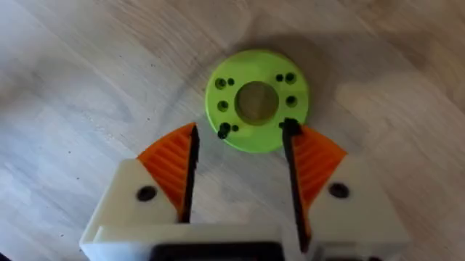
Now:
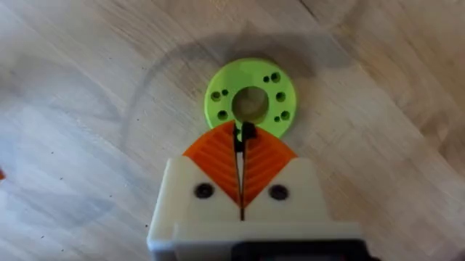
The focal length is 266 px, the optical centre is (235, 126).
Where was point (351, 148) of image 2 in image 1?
[390, 153]
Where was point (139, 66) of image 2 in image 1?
[148, 63]
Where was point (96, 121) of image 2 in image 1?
[109, 121]
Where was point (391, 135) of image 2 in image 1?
[444, 138]
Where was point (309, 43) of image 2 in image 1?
[333, 29]
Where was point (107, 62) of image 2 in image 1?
[118, 60]
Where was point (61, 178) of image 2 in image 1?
[77, 178]
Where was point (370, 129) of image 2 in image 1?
[414, 129]
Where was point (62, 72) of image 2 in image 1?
[76, 72]
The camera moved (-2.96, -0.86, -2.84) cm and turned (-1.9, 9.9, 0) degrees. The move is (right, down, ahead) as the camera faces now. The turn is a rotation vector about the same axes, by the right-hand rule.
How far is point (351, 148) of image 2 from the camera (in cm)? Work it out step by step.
In image 1: (390, 153)
Lens distortion: small
Without the rotation = (390, 153) rotated by (1.9, -9.9, 0) degrees = (333, 142)
Disparity in x = 333 - 351 = -18 px
Pixels from centre = 333 - 235 = 98 px
Depth = (focal length × move right - pixels from centre × move ahead) / disparity = (266 × (-2.96) - 98 × (-2.84)) / (-18) = (-787.36 - (-278.32)) / (-18) = -509.04 / (-18) = 28.3 cm
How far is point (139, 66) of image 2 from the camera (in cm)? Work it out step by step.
In image 1: (148, 63)
Lens distortion: small
Without the rotation = (148, 63) rotated by (1.9, -9.9, 0) degrees = (92, 48)
Disparity in x = 92 - 139 = -47 px
Pixels from centre = 92 - 235 = -143 px
Depth = (focal length × move right - pixels from centre × move ahead) / disparity = (266 × (-2.96) - (-143) × (-2.84)) / (-47) = (-787.36 - 406.12) / (-47) = -1193.48 / (-47) = 25.4 cm
